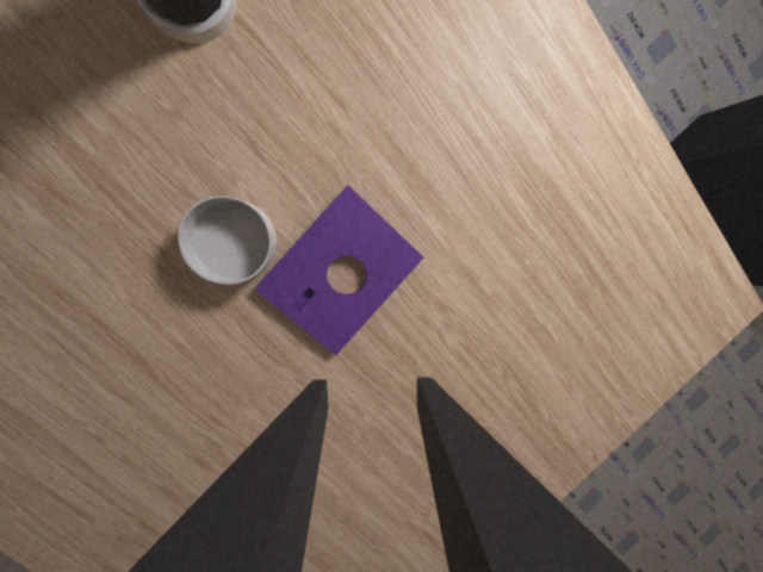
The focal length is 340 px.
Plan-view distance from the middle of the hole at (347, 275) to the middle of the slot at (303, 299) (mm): 56
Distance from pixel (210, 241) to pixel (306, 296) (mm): 117
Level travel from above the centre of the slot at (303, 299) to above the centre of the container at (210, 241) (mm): 97
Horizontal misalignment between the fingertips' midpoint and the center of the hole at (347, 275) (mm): 11
